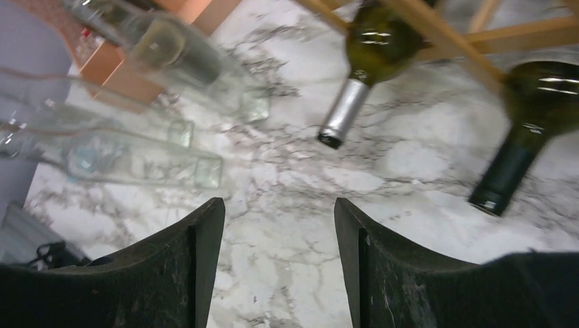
[request] If the bottle at pixel [539, 93]'s image x-coordinate (increasing rightward) were mistakenly reported using the marble at pixel [407, 167]'s, would the value be too small or too large?
A) too small B) too large
[reply] A)
[request] Switching sharp focus from the bottle at pixel [539, 93] to the marble at pixel [407, 167], should the focus distance move farther or nearer?
A) nearer B) farther
[reply] B)
[request] After exchanging the two side halves of this picture, would the right half contain the marble at pixel [407, 167]?
A) no B) yes
[reply] A)
